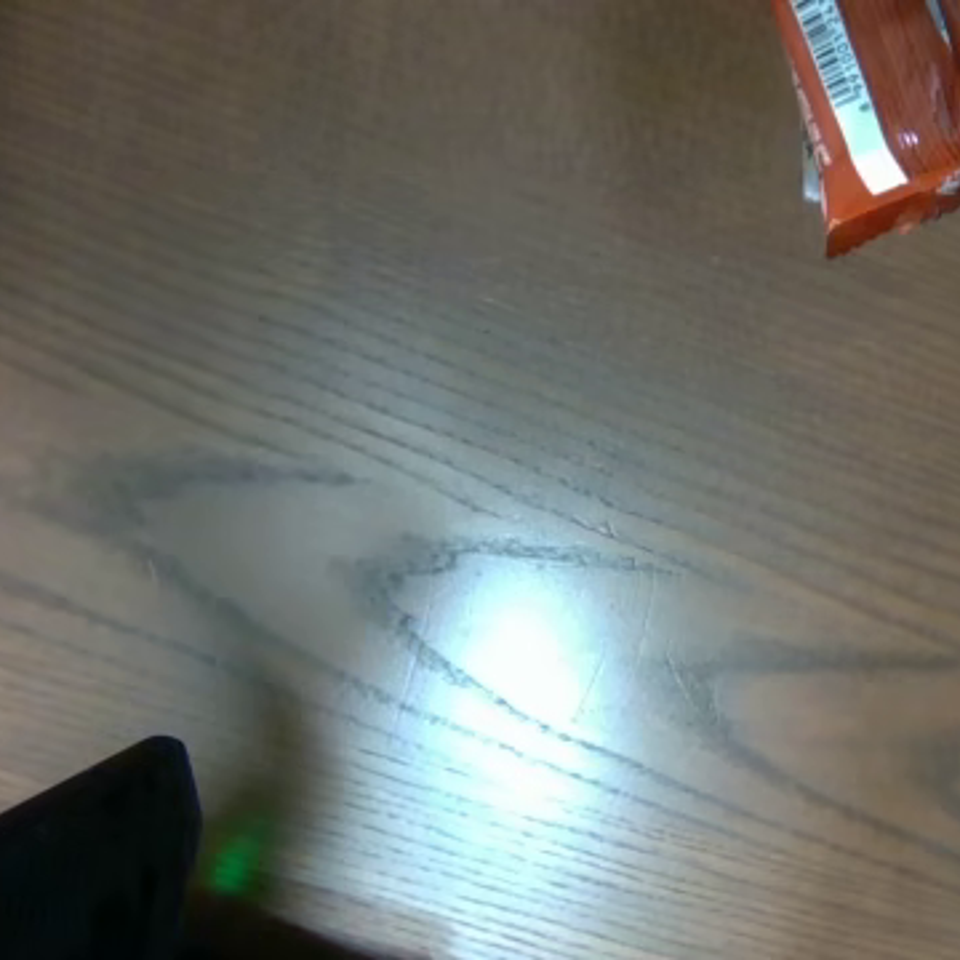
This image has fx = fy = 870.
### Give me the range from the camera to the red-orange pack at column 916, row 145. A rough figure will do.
20 cm

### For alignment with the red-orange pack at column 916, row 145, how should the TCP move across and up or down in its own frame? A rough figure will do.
right by 7 cm, up by 5 cm

